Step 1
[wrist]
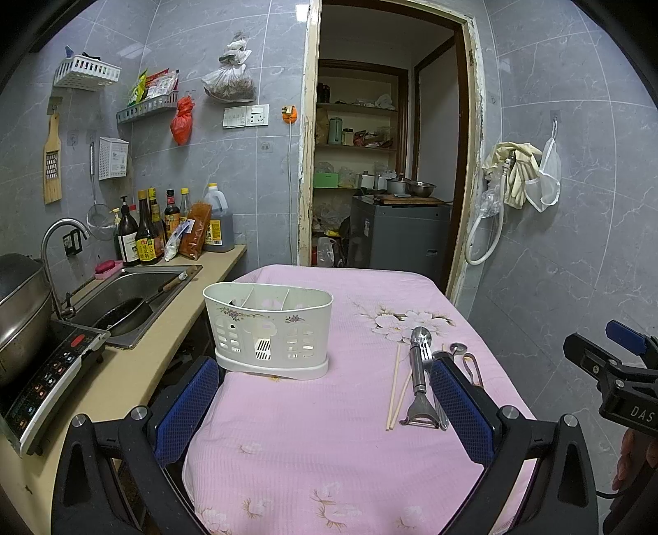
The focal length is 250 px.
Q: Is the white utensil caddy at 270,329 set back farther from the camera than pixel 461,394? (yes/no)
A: Yes.
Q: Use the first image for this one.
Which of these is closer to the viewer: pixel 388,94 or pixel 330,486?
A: Pixel 330,486.
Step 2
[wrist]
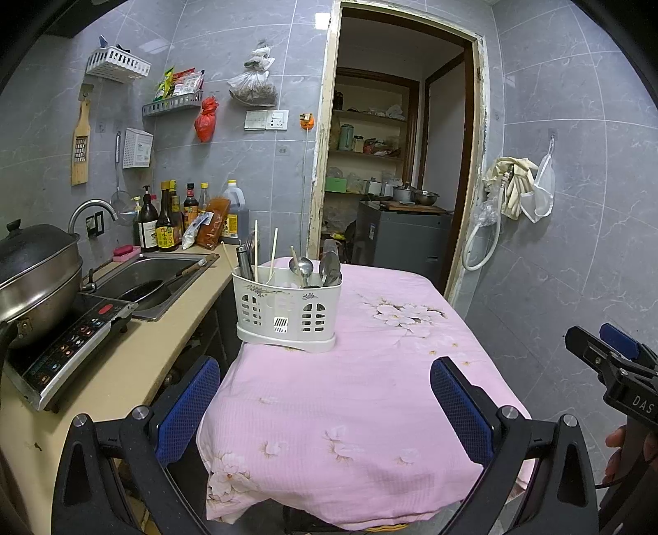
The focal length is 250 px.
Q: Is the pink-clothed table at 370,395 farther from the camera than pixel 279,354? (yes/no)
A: No.
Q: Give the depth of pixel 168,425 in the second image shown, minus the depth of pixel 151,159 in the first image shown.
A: -69.4 centimetres.
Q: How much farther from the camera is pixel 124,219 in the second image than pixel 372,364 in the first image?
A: 32.3 centimetres.
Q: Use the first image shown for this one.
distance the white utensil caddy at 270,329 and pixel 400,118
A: 219.4 centimetres.
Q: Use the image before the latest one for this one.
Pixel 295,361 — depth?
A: 35.2 centimetres.
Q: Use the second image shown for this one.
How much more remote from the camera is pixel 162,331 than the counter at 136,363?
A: 9.1 centimetres.
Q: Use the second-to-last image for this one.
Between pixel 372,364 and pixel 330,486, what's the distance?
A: 22.7 centimetres.
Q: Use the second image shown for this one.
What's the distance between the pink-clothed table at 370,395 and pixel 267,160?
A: 90.6 centimetres.
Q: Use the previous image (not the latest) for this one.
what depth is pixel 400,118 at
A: 175.8 centimetres.
